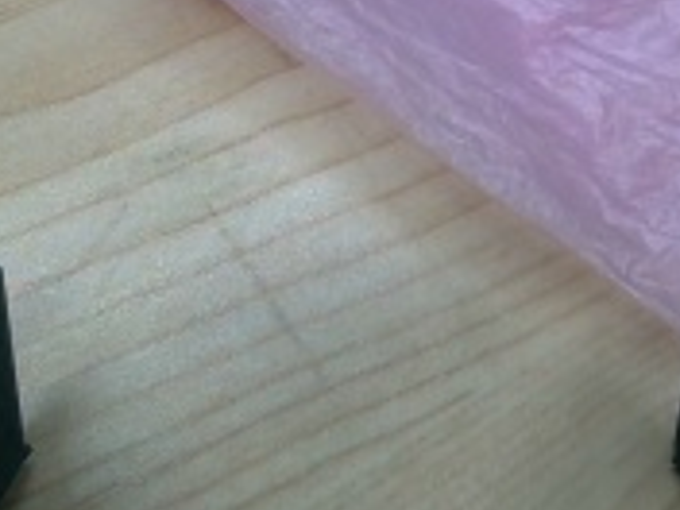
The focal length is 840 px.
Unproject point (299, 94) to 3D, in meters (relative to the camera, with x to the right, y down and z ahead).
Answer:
(-0.007, -0.024, 0.130)

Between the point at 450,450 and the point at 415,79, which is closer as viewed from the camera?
the point at 450,450

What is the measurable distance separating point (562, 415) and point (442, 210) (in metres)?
0.03

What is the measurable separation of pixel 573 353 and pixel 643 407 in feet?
0.04

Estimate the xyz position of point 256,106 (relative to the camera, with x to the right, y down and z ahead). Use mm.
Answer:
(-13, -22, 129)

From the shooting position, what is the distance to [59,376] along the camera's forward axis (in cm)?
10.7

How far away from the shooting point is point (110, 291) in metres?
0.11

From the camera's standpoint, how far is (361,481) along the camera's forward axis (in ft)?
0.34

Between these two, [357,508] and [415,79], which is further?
[415,79]

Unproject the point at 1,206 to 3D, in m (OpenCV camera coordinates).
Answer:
(-0.049, -0.007, 0.118)

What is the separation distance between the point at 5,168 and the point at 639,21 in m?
0.10

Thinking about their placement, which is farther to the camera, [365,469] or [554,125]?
[554,125]

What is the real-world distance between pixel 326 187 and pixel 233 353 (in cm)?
2.9

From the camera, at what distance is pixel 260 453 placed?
105 mm

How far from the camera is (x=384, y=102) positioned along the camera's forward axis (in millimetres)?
130

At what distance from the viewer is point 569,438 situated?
11.0 centimetres

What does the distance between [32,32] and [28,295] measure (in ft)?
0.15

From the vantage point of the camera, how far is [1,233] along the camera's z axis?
115 millimetres

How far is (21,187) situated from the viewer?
11.9cm

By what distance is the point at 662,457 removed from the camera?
109 millimetres

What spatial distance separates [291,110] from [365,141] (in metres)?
0.01
